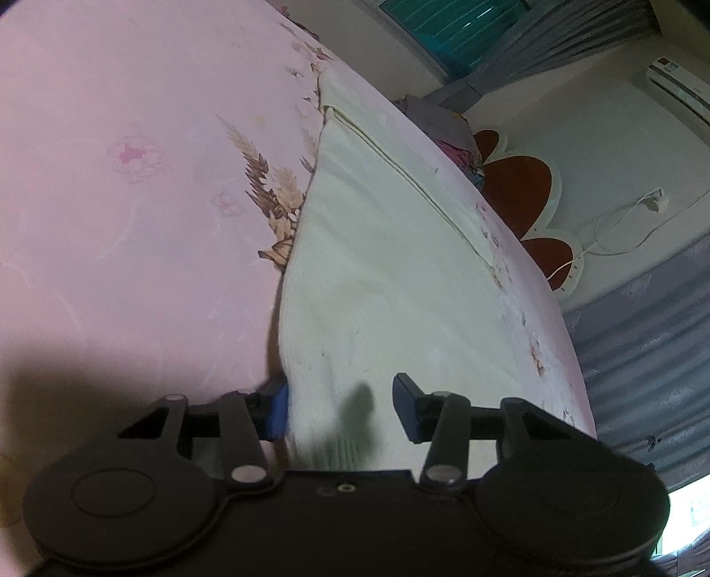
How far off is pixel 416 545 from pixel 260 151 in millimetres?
225

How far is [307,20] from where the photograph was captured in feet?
4.379

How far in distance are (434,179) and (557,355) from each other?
21.44 inches

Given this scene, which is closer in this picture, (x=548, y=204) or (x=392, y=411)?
(x=392, y=411)

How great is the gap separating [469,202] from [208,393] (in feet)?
2.167

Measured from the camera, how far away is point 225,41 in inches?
9.46

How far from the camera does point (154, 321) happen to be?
109 mm

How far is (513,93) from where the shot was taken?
1.674m

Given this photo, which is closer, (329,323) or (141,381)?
(141,381)

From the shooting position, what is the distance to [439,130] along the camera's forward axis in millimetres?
1520

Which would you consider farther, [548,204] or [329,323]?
[548,204]

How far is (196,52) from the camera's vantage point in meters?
0.198

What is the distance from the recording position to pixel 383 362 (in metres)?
0.192

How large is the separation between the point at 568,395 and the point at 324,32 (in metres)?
2.023

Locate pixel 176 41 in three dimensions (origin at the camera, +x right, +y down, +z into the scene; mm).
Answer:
(-144, -219, 185)

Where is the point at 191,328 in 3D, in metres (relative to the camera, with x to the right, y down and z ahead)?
(-0.062, 0.010, 0.120)

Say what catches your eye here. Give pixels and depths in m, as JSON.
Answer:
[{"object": "pale knit garment", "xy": [391, 266], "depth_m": 0.251}, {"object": "floral bedsheet", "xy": [111, 178], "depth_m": 0.114}]

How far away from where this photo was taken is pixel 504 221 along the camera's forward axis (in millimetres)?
1538
